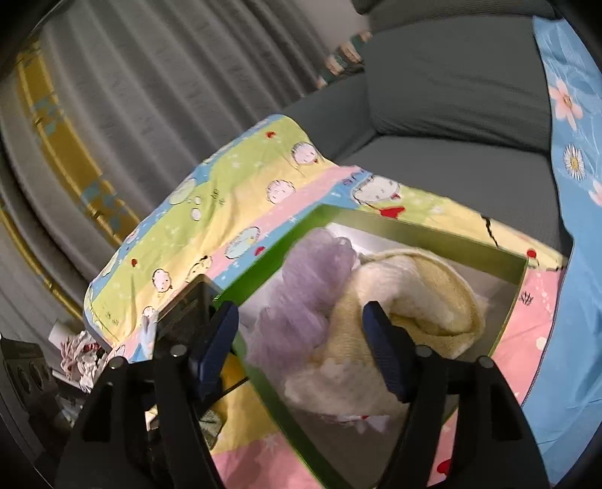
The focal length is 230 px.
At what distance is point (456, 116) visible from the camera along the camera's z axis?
36.7cm

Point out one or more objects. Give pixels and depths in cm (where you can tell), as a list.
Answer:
- green-walled box (433, 235): 18.5 cm
- cartoon-print blanket (245, 188): 59.4 cm
- blue floral cloth (572, 188)
- cream towel (406, 301): 14.2 cm
- purple mesh scrunchie (305, 297)

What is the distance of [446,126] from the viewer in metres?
0.407

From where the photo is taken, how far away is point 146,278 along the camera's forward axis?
1.894 ft

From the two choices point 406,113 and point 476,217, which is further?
point 406,113

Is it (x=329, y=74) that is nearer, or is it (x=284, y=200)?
(x=284, y=200)

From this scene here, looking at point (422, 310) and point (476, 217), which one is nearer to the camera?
point (422, 310)

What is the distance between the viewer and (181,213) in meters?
0.593

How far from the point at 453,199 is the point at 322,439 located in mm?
359

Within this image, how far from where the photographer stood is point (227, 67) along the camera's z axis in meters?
0.831

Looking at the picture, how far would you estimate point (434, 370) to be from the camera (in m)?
0.061

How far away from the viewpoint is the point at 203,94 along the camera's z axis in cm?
82.7

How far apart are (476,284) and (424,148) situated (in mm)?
426

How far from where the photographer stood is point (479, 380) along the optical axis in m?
0.052

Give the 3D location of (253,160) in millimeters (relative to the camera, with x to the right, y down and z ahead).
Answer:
(-133, -234, 588)

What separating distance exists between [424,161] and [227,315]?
0.494m

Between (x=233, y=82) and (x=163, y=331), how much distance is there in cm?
110.6

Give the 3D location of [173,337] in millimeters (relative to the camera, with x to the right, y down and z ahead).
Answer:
(-159, 113, 236)
